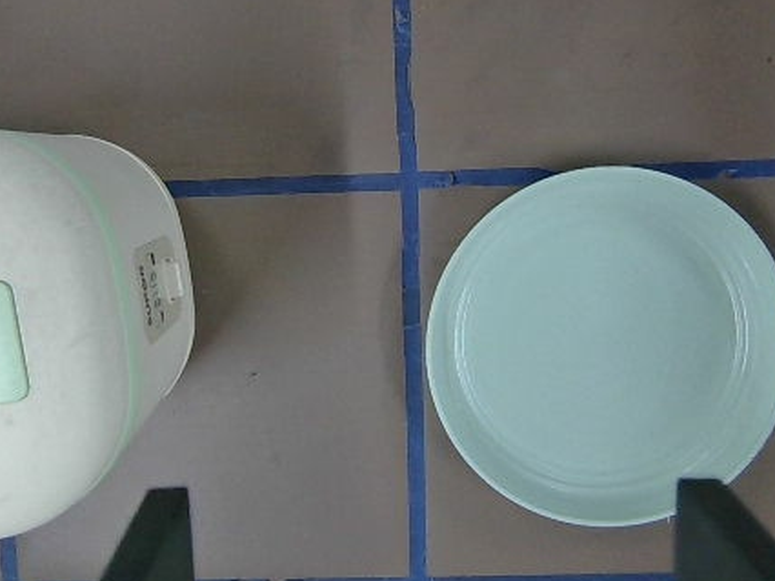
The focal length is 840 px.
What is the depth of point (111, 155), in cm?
42.0
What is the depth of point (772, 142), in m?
0.474
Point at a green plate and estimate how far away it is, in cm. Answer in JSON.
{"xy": [610, 326], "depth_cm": 47.8}
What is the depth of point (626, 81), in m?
0.474
